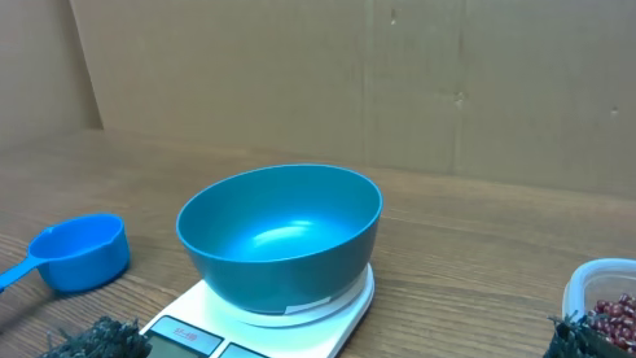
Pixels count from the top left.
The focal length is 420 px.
**What's farther from the viewpoint: the surface at (386, 113) or the surface at (110, 70)? Tell me briefly.**
The surface at (110, 70), I'd say.

**What's farther from the viewpoint: the surface at (429, 173) or the surface at (126, 313)? Tell me briefly.**
The surface at (429, 173), I'd say.

**What's farther from the viewpoint: the surface at (593, 153) or the surface at (321, 213)? Tell me briefly.**
The surface at (593, 153), I'd say.

**How far do you reckon the surface at (126, 313) is from the surface at (110, 70)? Answer in a sentence.**
That's roughly 27.0 inches.

